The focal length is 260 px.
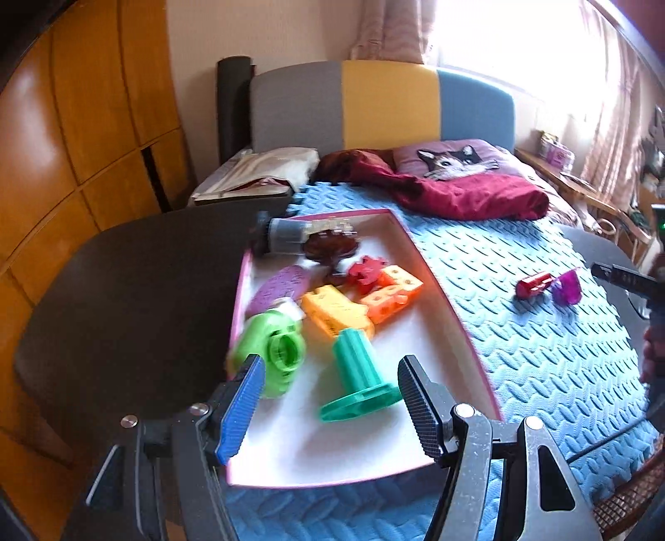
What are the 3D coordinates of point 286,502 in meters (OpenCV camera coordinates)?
(-0.030, 0.147, 0.131)

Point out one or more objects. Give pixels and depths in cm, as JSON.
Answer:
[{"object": "teal spool", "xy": [357, 374], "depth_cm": 16.5}, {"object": "red cylinder", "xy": [533, 284], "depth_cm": 23.5}, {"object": "pink-rimmed white box", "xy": [437, 316], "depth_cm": 23.1}]

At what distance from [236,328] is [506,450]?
0.672 ft

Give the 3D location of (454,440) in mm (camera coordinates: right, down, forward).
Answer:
(40, 48, 64)

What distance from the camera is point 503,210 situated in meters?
0.360

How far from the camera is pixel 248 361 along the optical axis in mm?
109

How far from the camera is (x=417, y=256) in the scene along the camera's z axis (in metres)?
0.268

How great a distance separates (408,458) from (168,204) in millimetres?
1328

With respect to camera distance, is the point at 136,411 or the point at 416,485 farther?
the point at 136,411

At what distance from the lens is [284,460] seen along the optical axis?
5.97 inches

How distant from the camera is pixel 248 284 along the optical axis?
10.20 inches

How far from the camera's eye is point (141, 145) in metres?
0.757

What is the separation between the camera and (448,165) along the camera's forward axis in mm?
675

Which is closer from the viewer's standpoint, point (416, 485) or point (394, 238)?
point (416, 485)

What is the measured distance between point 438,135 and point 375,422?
1021 mm

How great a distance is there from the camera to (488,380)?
6.05 inches

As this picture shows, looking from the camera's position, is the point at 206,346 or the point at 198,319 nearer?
the point at 206,346

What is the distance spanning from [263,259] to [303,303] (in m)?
0.109
